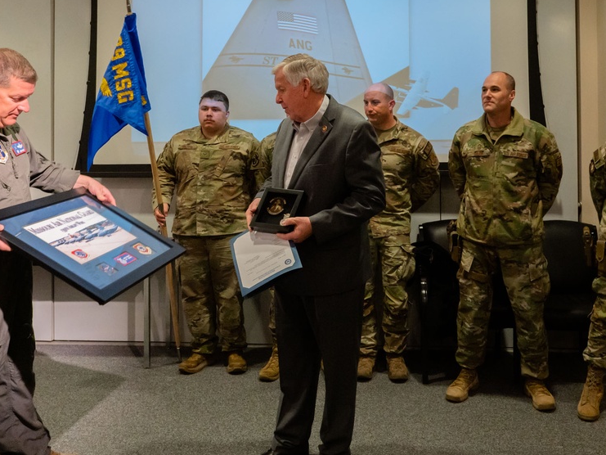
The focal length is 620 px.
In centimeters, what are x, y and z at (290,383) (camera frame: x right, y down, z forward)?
(-5, 61, 244)

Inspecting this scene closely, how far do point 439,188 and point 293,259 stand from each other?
7.77ft

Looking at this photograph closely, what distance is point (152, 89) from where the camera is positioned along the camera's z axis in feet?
14.0

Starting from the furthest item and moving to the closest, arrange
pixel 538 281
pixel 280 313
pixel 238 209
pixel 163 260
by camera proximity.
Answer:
pixel 238 209 → pixel 538 281 → pixel 280 313 → pixel 163 260

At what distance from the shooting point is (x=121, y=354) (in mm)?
4181

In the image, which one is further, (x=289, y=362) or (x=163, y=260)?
(x=289, y=362)

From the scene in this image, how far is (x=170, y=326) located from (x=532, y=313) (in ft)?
7.83

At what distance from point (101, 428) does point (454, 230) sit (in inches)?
85.0

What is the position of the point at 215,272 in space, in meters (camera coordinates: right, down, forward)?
(-0.55, 0.29, 3.93)

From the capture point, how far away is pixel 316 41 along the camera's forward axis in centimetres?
420

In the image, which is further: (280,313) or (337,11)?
(337,11)

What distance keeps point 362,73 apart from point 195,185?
53.0 inches

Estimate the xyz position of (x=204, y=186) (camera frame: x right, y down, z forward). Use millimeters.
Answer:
(-620, -253, 3885)

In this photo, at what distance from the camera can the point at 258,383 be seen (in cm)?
362

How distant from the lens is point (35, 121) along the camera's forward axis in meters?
4.32

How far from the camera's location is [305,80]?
218cm

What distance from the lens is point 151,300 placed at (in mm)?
4368

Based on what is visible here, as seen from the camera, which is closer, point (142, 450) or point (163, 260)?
point (163, 260)

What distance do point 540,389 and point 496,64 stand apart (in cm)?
208

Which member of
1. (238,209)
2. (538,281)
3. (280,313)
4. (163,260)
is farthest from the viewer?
(238,209)

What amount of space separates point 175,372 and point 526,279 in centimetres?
210

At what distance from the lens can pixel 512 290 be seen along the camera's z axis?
3348 millimetres

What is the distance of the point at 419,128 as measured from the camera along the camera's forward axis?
415cm
